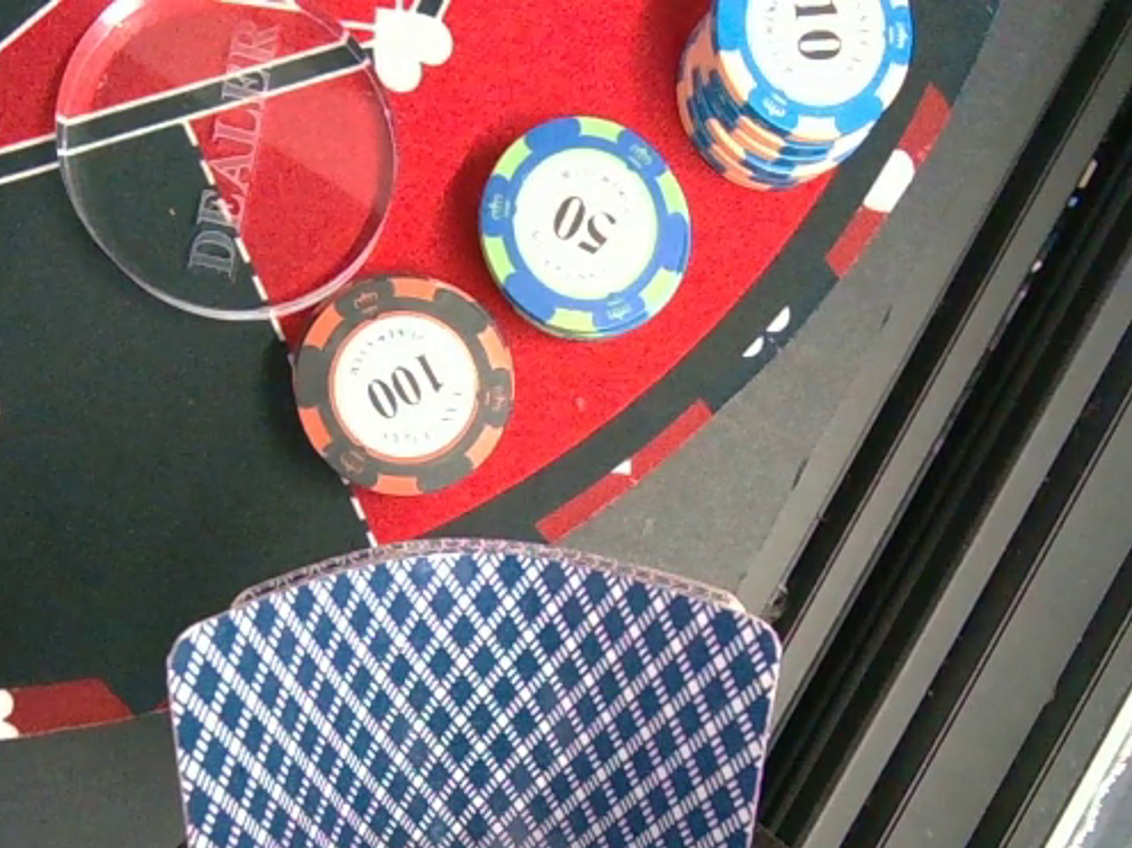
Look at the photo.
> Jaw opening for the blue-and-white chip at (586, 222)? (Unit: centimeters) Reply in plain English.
Best guess: 4.1 cm.
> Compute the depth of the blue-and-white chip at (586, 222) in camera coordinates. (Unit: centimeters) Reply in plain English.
The camera is 16.8 cm from the blue-and-white chip at (586, 222).
